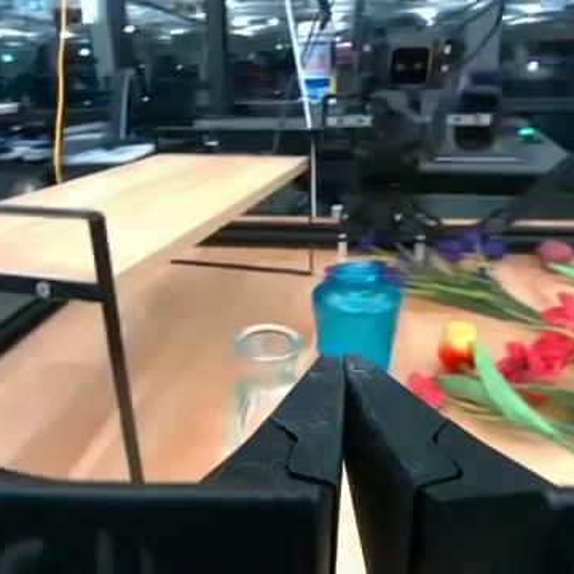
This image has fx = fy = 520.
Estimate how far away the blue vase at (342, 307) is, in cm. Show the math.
Actual size ≈ 6.4 cm
Opposite edges: (312, 302), (395, 318)
Size in the image = √((395 − 312)² + (318 − 302)²) = 85 px
Distance from the camera = focal length × actual size ÷ size in the image = 520 × 6.4 ÷ 85 = 39.2 cm
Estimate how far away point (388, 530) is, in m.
0.071
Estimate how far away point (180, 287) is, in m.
0.644
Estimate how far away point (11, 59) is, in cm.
320.3
